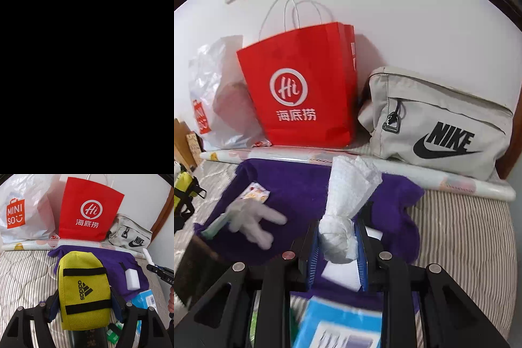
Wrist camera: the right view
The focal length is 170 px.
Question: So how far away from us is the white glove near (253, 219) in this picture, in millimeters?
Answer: 222 mm.

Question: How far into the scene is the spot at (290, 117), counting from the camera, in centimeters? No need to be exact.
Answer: 33 cm.

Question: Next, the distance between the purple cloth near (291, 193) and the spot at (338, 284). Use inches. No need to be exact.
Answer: 7 in.

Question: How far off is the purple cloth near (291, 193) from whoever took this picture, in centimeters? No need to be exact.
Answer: 29 cm.

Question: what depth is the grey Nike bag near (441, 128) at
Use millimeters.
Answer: 244 mm.

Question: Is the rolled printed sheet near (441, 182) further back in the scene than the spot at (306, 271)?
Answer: Yep.

